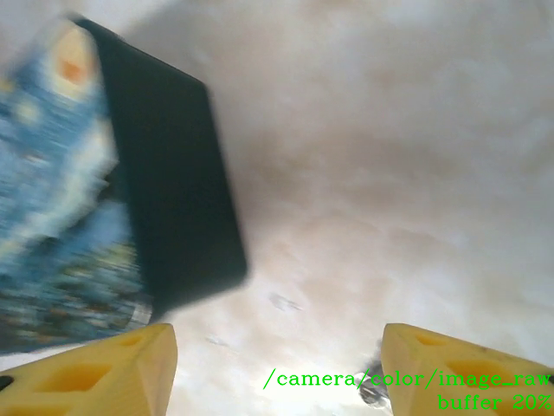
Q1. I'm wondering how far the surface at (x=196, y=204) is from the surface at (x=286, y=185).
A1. Roughly 4.7 cm.

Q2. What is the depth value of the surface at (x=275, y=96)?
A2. The depth is 17.8 cm.

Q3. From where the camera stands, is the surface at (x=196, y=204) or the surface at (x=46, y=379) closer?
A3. Closer: the surface at (x=46, y=379)

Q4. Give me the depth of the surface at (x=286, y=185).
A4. About 17.6 cm.

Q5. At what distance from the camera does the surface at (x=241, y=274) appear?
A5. I'd estimate 17.8 cm.

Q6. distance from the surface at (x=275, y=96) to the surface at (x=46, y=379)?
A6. I get 15.2 cm.

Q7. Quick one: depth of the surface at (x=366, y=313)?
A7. The camera is 15.8 cm from the surface at (x=366, y=313).

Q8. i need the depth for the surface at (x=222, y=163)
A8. The depth is 18.8 cm.

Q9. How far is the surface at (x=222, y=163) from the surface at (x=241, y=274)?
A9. Around 6.1 cm.

